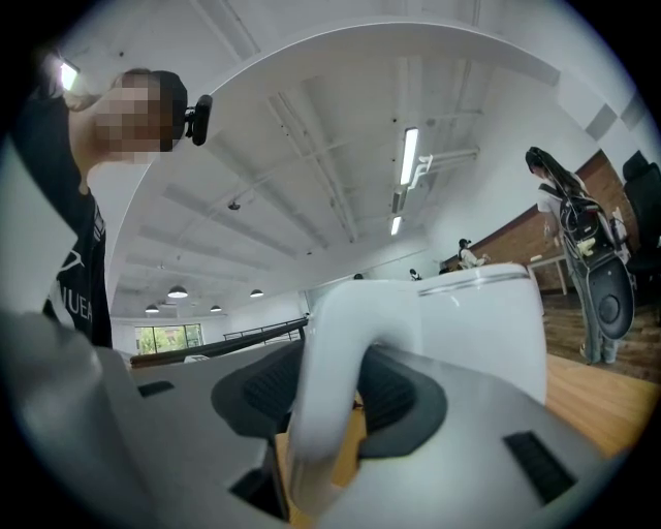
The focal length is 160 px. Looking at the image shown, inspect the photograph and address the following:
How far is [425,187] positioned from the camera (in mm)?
3052

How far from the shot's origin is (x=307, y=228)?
5112mm

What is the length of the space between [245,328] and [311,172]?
7871 millimetres

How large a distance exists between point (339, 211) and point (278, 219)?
1.82m

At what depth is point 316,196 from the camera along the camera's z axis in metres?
3.73

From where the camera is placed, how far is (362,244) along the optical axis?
6610 millimetres

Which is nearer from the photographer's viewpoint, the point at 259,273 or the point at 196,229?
the point at 196,229

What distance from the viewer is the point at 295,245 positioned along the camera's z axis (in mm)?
6399

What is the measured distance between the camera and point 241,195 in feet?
7.54

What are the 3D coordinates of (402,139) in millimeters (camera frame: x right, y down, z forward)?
(1307, -2358, 2308)

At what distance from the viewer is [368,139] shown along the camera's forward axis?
7.715 feet

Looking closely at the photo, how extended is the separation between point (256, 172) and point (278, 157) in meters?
0.53

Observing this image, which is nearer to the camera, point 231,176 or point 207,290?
point 231,176

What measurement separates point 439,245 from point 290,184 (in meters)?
5.50

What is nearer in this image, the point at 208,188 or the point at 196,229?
the point at 208,188

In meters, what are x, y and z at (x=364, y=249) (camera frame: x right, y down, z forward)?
(1.347, -0.687, 6.548)

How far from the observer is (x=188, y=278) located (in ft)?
17.33

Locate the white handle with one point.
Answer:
(333, 377)
